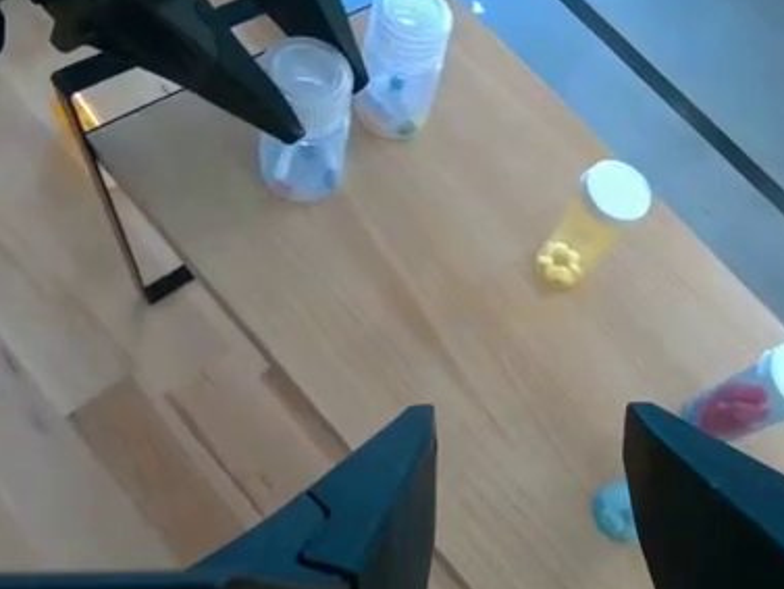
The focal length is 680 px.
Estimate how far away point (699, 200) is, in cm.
173.4
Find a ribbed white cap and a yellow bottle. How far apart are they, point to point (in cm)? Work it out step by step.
Ribbed white cap: pixel (308, 67), depth ≈ 23.9 cm
Yellow bottle: pixel (614, 202), depth ≈ 25.2 cm
Difference across the image ≈ 12.0 cm
Depth difference = 25.2 − 23.9 = 1.3 cm
Distance = √(difference across the image² + depth difference²) = √(12.0² + 1.3²) = 12.1 cm
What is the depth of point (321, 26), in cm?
25.2
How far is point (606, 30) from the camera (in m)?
1.904
